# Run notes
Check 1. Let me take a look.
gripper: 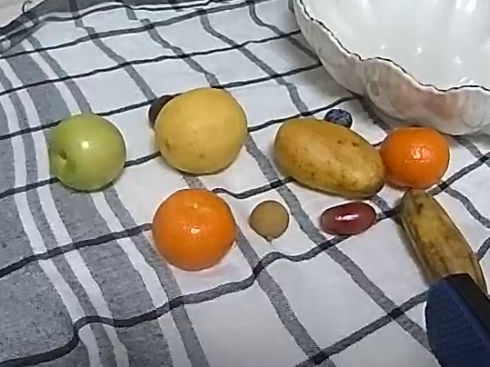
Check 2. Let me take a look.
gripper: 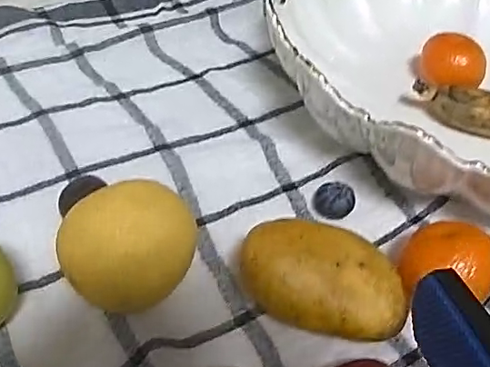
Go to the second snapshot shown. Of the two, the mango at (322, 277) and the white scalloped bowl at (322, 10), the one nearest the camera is the mango.
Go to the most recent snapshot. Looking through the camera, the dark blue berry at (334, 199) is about 0.277 meters away.
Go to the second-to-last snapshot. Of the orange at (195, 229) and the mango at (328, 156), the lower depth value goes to the orange.
